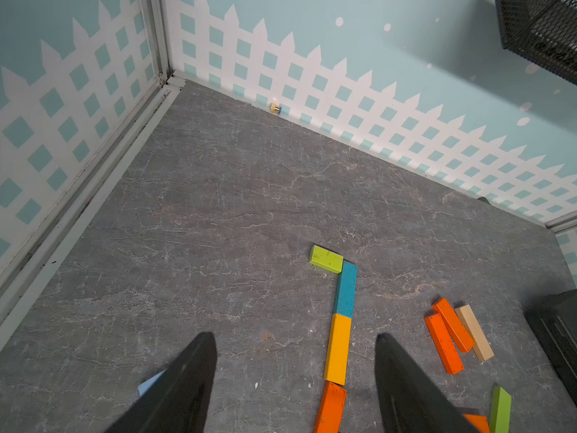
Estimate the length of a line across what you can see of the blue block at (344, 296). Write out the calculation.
Real span: about 8.7 cm
Edge pixels: (342, 315), (349, 263)
Apparent span = sqrt((349 - 342)^2 + (315 - 263)^2) = 52 px
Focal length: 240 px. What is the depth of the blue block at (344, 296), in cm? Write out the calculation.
Distance from the camera = focal length * real span / apparent span = 240 * 8.7 / 52 = 40.2 cm
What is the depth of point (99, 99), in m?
0.425
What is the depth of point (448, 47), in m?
0.459
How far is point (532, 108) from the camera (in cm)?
52.1
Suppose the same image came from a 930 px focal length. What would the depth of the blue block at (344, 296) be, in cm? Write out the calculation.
Distance from the camera = focal length * real span / apparent span = 930 * 8.7 / 52 = 155.6 cm
